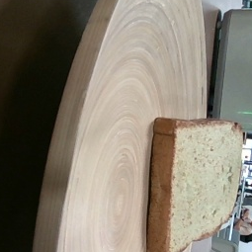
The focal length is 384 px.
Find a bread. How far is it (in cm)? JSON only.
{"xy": [196, 186], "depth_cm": 32.2}
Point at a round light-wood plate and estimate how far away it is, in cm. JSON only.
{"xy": [117, 201], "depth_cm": 25.1}
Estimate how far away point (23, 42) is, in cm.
15.9
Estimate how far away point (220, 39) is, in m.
0.75
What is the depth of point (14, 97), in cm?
15.8
